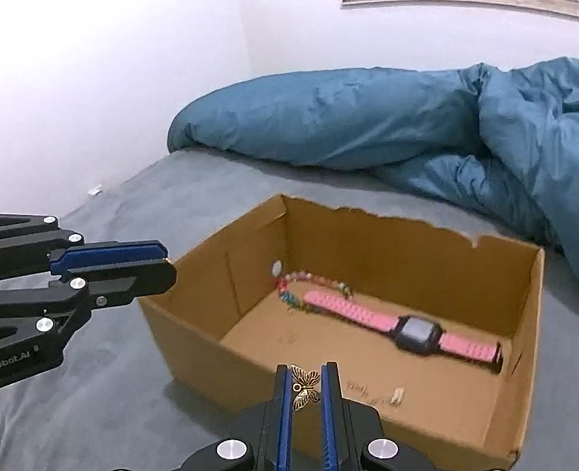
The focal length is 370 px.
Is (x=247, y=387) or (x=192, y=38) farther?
(x=192, y=38)

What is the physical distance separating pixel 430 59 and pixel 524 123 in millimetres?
1548

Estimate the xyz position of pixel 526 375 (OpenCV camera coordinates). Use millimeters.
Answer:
(149, 83, 187)

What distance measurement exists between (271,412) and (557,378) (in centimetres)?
36.0

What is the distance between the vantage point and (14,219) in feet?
0.517

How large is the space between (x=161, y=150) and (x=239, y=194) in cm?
122.3

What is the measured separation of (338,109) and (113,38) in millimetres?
1263

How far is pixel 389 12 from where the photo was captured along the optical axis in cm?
166.6

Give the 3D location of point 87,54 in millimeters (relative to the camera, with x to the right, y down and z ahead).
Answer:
(-848, -789, 1264)

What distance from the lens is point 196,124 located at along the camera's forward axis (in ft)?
3.349

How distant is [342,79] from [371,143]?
7.73 inches

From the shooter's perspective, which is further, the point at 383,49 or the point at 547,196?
the point at 383,49

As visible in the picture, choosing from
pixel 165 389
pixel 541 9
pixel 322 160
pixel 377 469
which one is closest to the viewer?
pixel 377 469

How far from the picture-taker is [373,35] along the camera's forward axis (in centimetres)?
177.5

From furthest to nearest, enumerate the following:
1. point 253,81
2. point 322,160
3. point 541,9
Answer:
point 541,9
point 253,81
point 322,160

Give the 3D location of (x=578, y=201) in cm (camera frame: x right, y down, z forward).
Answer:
(31.4, -5.0, 31.7)

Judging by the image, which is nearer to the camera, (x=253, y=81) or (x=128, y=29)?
(x=253, y=81)

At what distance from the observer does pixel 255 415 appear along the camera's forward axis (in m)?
0.090

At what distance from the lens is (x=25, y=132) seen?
1.124m

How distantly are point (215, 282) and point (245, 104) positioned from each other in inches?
25.27

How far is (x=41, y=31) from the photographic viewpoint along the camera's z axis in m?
1.063

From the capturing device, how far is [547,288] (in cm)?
40.3

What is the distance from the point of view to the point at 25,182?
116.2 cm
